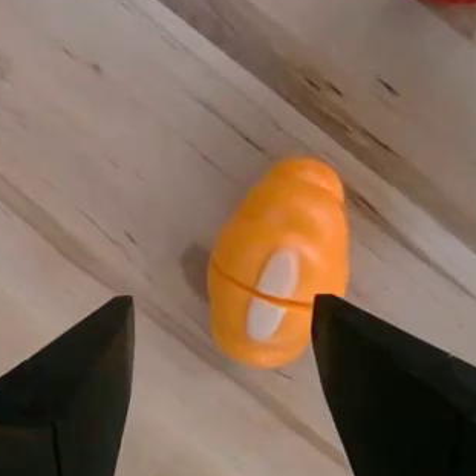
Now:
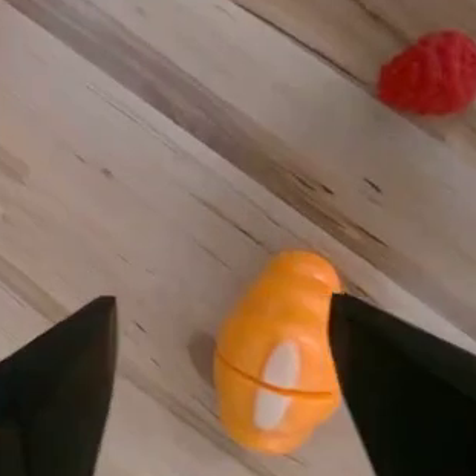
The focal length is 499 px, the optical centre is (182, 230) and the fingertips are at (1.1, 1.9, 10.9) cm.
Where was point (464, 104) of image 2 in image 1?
out of view
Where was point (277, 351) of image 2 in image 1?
[275, 261]
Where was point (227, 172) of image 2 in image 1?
[228, 68]
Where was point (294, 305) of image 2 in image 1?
[295, 214]
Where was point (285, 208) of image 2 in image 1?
[289, 110]
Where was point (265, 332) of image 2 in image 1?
[263, 242]
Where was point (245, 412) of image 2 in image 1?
[238, 324]
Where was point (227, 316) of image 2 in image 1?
[223, 226]
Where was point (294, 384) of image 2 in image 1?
[291, 295]
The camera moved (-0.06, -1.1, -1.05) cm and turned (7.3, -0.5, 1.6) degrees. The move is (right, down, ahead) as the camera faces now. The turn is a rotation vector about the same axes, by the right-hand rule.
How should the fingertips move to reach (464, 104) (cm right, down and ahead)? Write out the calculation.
Match in image 1: out of view, so can't triangulate
Estimated depth ~ 14.1 cm
Right of the camera = (x - centre x) * depth / focal length = (464 - 182) * 14.1 / 499 = 8.0 cm
Down from the camera = (y - centre y) * depth / focal length = (104 - 230) * 14.1 / 499 = -3.6 cm
From the fingertips = (right, down, depth) - fingertips = (8.0, -3.6, 14.1) - (1.1, 1.9, 10.9) = (6.9, -5.5, 3.2) cm
Between the fingers? no
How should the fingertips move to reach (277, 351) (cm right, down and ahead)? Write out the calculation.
Match in image 1: (275, 261)
Lens distortion: small
Corrected for the turn = (275, 261) rotated by (-7.3, 0.5, -1.6) degrees = (283, 323)
Parallax in y = 323 - 351 = -28 px
Pixels from centre = 323 - 230 = 93 px
Depth = (focal length * move down - pixels from centre * move ahead) / parallax = (499 * (-1.1) - 93 * (-1.05)) / (-28) = (-548.9 - (-97.65)) / (-28) = -451.25 / (-28) = 16.1 cm
Right of the camera = (x - centre x) * depth / focal length = (277 - 182) * 16.1 / 499 = 3.1 cm
Down from the camera = (y - centre y) * depth / focal length = (351 - 230) * 16.1 / 499 = 3.9 cm
From the fingertips = (right, down, depth) - fingertips = (3.1, 3.9, 16.1) - (1.1, 1.9, 10.9) = (2.0, 2.0, 5.2) cm
Between the fingers? no
